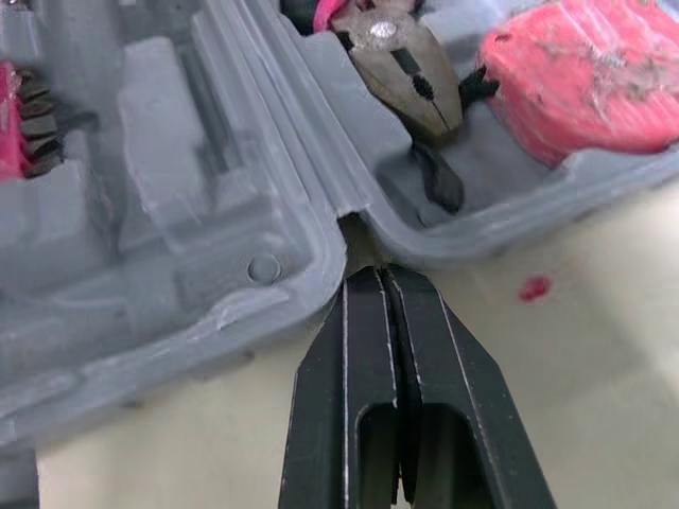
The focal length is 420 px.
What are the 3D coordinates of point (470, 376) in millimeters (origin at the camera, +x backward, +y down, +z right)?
(-61, 18, 19)

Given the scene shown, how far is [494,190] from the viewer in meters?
0.111

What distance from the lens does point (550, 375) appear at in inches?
3.95

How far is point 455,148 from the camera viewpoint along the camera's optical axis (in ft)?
0.391

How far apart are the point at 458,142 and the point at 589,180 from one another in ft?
0.117

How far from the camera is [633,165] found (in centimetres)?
10.5

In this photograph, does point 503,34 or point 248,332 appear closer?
point 248,332

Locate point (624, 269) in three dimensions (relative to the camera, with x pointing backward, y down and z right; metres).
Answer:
(-0.109, 0.004, 0.076)

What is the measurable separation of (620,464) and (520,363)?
29 mm

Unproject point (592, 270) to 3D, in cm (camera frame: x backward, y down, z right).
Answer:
(-11.0, 0.4, 6.7)

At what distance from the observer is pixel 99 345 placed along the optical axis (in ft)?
0.326

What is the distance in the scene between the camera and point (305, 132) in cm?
11.2

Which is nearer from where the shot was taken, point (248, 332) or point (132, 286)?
point (248, 332)

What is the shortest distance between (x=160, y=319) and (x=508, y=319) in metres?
0.086

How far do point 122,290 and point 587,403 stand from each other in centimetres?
11.7

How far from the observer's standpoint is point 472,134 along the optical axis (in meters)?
0.122

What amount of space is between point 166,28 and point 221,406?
13.9 centimetres

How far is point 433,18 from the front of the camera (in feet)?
0.459

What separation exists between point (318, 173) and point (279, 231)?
0.018 metres

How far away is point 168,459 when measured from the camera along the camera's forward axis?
0.309 ft

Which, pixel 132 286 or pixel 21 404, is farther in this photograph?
pixel 132 286
